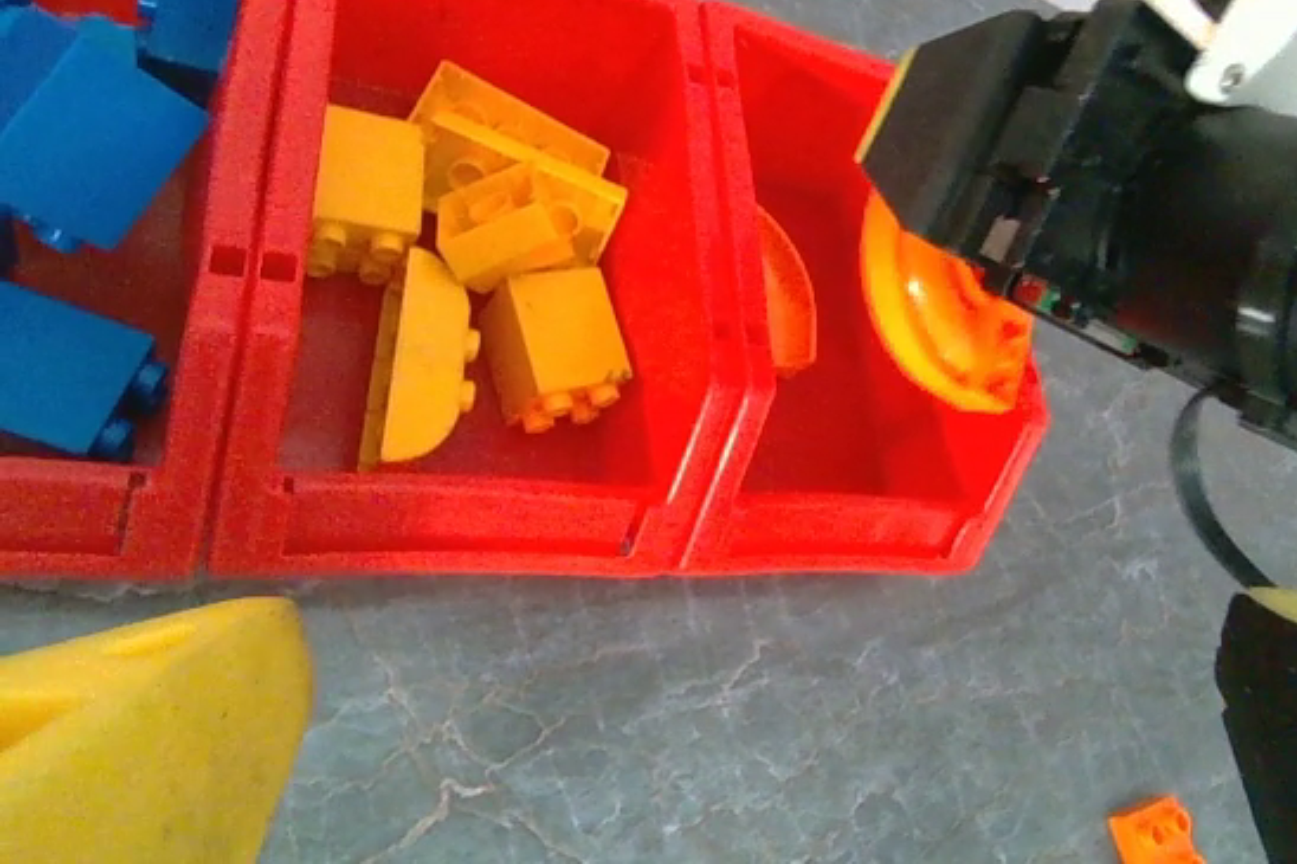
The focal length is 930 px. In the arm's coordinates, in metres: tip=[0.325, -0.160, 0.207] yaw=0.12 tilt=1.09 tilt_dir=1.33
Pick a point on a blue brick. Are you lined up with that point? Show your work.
Blue brick: pixel (81, 372)
Spot straight below the gripper: (344, 758)
Gap right in the image ≈ -0.081 m
Gap up in the image ≈ 0.075 m
Image right, in the arm's axes = (cos(yaw), sin(yaw)) = (cos(0.12), sin(0.12)) = (0.993, 0.120)
Image up, in the arm's axes = (-sin(yaw), cos(yaw)) = (-0.120, 0.993)
Move = gap right * image right + gap up * image up = -0.081 * (0.993, 0.120) + 0.075 * (-0.120, 0.993) = (-0.089, 0.065) m
New position = tip + move = (0.325, -0.160) + (-0.089, 0.065) = (0.236, -0.095) m
Length of the move = sqrt((-0.089)^2 + 0.065^2) = 0.110 m
Lined up (within 0.02 m)? 0.110 >= 0.02, so no
